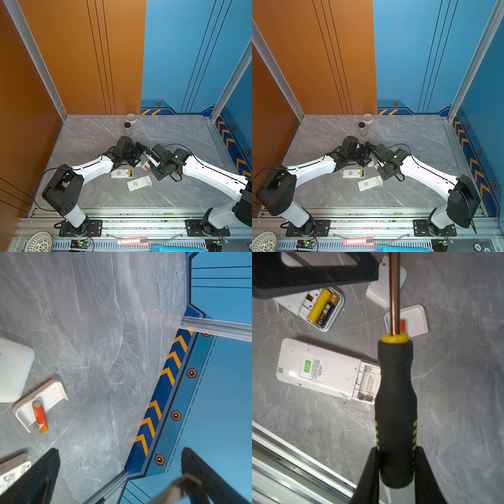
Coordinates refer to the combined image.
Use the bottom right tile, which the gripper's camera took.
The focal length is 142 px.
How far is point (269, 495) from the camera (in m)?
0.23
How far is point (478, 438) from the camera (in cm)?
23.1
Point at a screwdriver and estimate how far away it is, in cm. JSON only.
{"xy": [396, 394], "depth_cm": 7.2}
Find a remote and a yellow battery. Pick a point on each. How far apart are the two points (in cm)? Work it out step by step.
Remote: at (296, 303), depth ≈ 17.7 cm
Yellow battery: at (319, 305), depth ≈ 18.3 cm
Gap in the image plane ≈ 2.6 cm
Depth gap = 18.3 − 17.7 = 0.6 cm
Total distance = √(gap in the image plane² + depth gap²) = √(2.6² + 0.6²) = 2.7 cm
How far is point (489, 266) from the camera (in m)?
0.20
